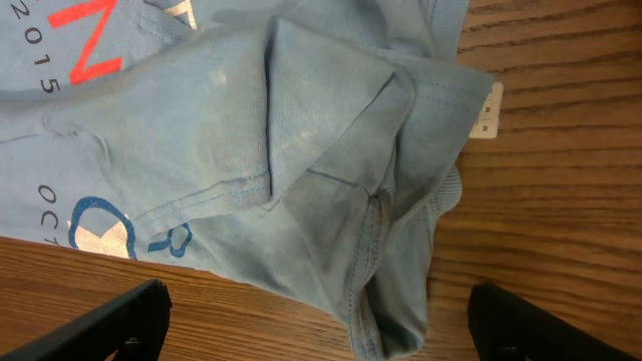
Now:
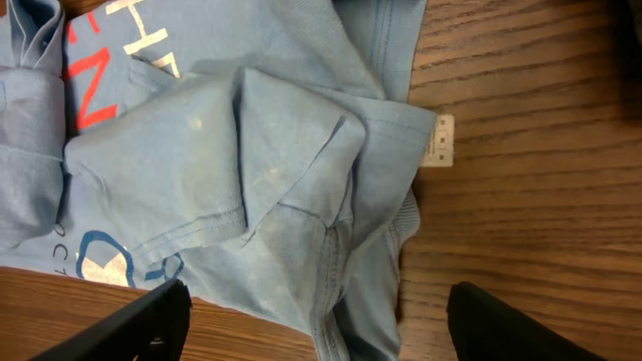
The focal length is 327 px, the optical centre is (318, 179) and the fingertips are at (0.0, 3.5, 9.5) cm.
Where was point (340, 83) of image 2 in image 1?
[390, 39]
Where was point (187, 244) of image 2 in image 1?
[198, 213]
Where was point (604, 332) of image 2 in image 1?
[638, 315]
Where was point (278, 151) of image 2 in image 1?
[312, 112]
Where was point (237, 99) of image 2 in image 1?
[268, 53]
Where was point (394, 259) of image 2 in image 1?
[431, 233]
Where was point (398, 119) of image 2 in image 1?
[451, 82]
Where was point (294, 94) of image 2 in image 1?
[334, 50]
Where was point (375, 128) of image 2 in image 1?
[423, 91]
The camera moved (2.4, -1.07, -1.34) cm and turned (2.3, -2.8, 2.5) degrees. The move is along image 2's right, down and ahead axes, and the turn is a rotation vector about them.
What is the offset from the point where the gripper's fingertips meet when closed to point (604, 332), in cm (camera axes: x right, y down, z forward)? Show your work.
Same point in image 1: (638, 315)
Lens distortion: small
Corrected for the turn = (638, 315) rotated by (-2.3, 2.8, -2.5) degrees = (683, 323)
Disparity in x = 683 − 604 = 79 px
Pixels from centre = 683 − 318 = 365 px
Depth = (focal length × move right − pixels from centre × move ahead) / disparity = (327 × 2.4 − 365 × (-1.34)) / 79 = (784.8 − (-489.1)) / 79 = 1273.9 / 79 = 16.1 cm
Right of the camera ≈ 14.3 cm
Down from the camera ≈ 7.6 cm
Offset = (right, down, depth) − fingertips = (14.3, 7.6, 16.1) − (0.0, 3.5, 9.5) = (14.3, 4.1, 6.6) cm
Would the fingertips close on that exact spot? no
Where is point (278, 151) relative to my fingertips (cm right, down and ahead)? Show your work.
Same point in image 1: (312, 112)
Lens distortion: small
Corrected for the turn = (312, 112) rotated by (-2.3, 2.8, -2.5) degrees = (325, 126)
Disparity in x = 325 − 278 = 47 px
Pixels from centre = 325 − 318 = 7 px
Depth = (focal length × move right − pixels from centre × move ahead) / disparity = (327 × 2.4 − 7 × (-1.34)) / 47 = (784.8 − (-9.38)) / 47 = 794.18 / 47 = 16.9 cm
Right of the camera = (x − centre x) × depth / focal length = (278 − 318) × 16.9 / 327 = -2.1 cm
Down from the camera = (y − centre y) × depth / focal length = (151 − 179) × 16.9 / 327 = -1.4 cm
Offset = (right, down, depth) − fingertips = (-2.1, -1.4, 16.9) − (0.0, 3.5, 9.5) = (-2.1, -4.9, 7.4) cm
Would the fingertips close on that exact spot? no
